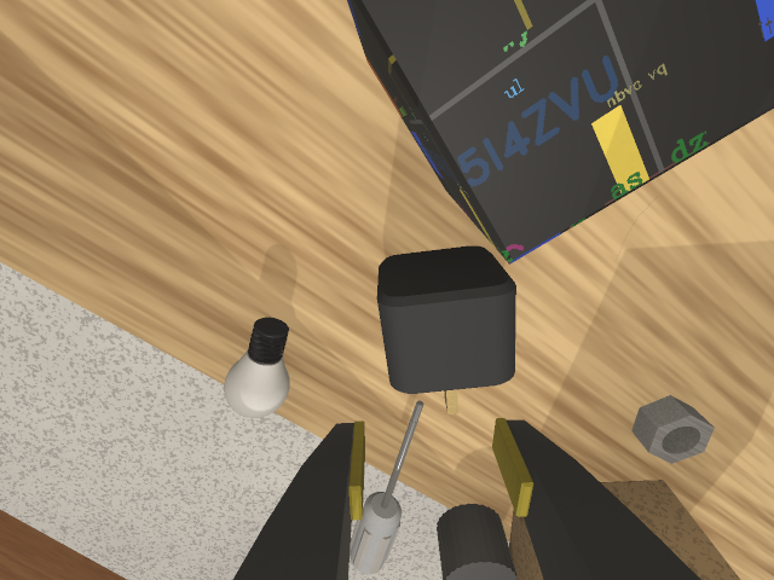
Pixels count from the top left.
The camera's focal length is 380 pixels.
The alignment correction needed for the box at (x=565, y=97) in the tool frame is 1.7 centimeters to the right and 6.6 centimeters up.
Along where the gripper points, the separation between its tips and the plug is 3.5 centimeters.
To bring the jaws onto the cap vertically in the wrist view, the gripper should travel 13.0 centimeters down.
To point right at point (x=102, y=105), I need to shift 10.5 centimeters to the left and 7.0 centimeters up.
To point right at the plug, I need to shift 0.9 centimeters to the right and 1.0 centimeters up.
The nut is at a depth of 17.0 centimeters.
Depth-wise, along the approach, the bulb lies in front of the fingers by 6.0 centimeters.
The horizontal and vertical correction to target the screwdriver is 1.1 centimeters to the left and 11.5 centimeters down.
